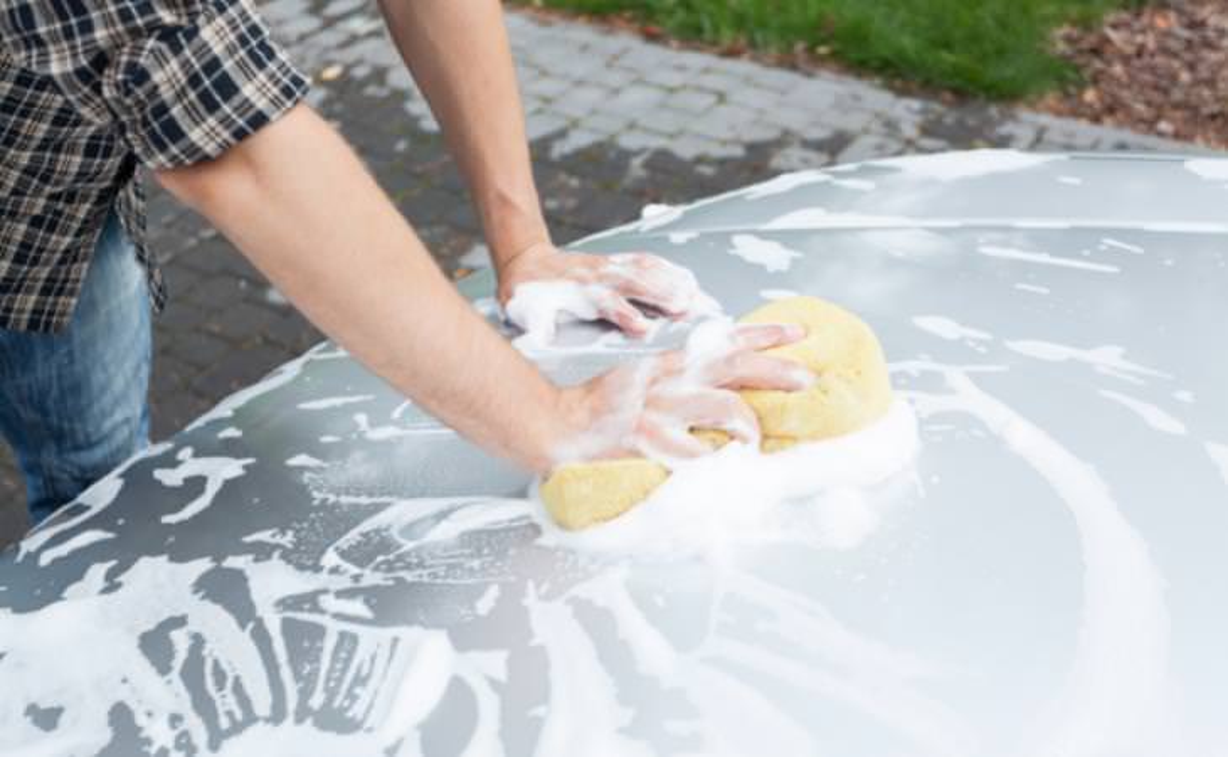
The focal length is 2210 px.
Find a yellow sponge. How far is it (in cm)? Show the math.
Pixel: (776, 412)
Endpoints: (550, 513), (877, 345)
Apparent span = √((877 − 550)² + (513 − 345)²) = 368 px
Physical span ≈ 22.0 cm
Distance from the camera = focal length × physical span / apparent span = 2210 × 22.0 / 368 = 132.1 cm
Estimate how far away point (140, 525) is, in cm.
137.9
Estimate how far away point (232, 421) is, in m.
1.481
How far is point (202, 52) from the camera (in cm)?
121.1
